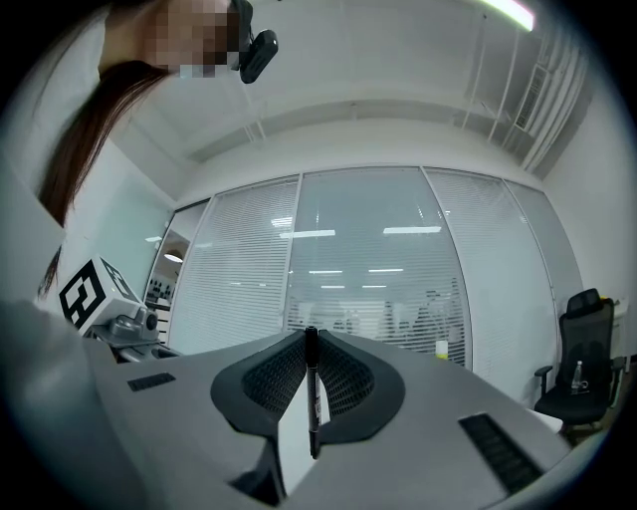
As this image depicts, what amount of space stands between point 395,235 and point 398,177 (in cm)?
56.7

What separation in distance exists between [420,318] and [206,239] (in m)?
1.71

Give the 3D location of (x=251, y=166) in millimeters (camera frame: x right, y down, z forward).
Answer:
(-754, -990, 1487)

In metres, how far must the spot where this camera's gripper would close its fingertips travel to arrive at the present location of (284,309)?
0.78

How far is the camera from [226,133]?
155.8cm

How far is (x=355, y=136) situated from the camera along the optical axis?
4.513 feet

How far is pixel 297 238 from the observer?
1000mm

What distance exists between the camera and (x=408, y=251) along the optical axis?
31.99 inches

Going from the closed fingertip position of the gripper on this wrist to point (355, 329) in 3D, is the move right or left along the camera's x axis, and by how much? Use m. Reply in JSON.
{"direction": "right", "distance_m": 0.201}

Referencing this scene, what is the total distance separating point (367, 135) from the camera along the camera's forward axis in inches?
53.45

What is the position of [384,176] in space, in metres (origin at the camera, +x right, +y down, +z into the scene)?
(0.546, -0.630, 1.089)

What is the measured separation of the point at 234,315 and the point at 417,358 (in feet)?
3.41

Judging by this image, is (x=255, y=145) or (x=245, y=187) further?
(x=255, y=145)

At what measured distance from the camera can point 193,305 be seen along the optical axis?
93.7cm

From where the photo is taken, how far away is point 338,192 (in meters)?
1.10

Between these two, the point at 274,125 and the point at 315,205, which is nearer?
the point at 315,205

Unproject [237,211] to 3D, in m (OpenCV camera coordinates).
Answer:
(-0.737, -0.389, 1.257)

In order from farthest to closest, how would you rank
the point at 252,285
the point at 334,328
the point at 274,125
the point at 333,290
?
the point at 274,125 → the point at 252,285 → the point at 333,290 → the point at 334,328

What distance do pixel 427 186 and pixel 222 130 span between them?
8.269 feet

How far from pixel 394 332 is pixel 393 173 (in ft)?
3.84

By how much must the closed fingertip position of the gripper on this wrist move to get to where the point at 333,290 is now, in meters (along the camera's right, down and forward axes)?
(0.096, 0.149, 0.710)

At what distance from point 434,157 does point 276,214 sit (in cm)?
156.2

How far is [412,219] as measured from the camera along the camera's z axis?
889 mm

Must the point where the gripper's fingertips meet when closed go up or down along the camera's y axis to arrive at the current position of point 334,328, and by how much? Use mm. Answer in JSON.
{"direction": "down", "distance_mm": 333}

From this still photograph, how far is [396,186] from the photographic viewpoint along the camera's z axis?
1.02 m

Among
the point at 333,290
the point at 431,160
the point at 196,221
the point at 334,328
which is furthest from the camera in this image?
the point at 196,221

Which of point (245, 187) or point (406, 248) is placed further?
point (245, 187)
